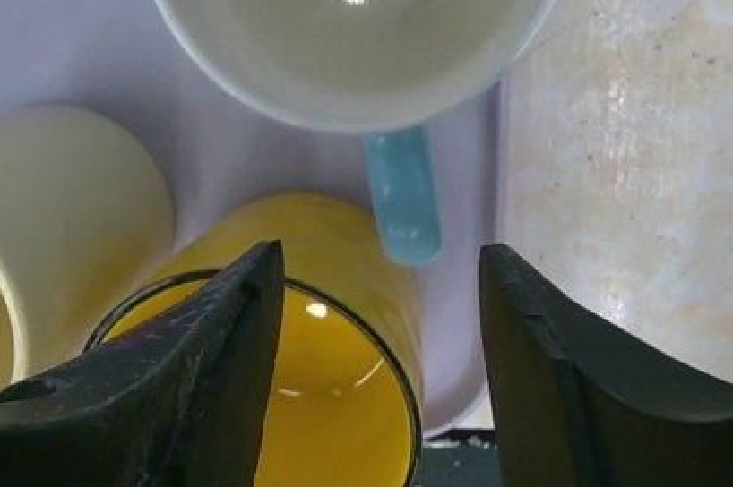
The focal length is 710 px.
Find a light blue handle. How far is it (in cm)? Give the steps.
Pixel: (402, 179)
Opposite edges: (373, 204), (436, 193)
Apparent size = sqrt((436 - 373)**2 + (204 - 193)**2) = 64 px
True size ~ 1.4 cm
Distance = focal length * true size / apparent size = 710 * 1.4 / 64 = 15.5 cm
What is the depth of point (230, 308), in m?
0.11
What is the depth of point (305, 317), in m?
0.25
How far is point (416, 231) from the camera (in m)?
0.15
